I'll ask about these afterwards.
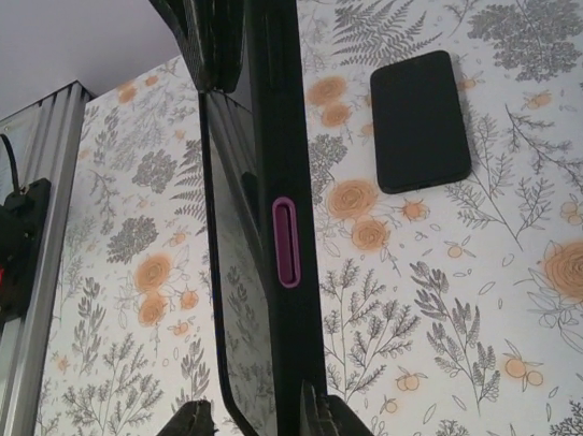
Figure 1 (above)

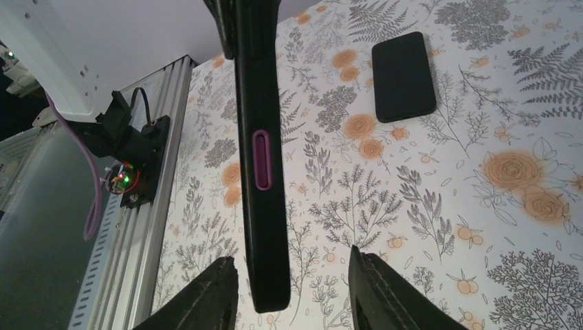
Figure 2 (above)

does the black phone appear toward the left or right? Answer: right
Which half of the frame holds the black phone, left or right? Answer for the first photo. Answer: right
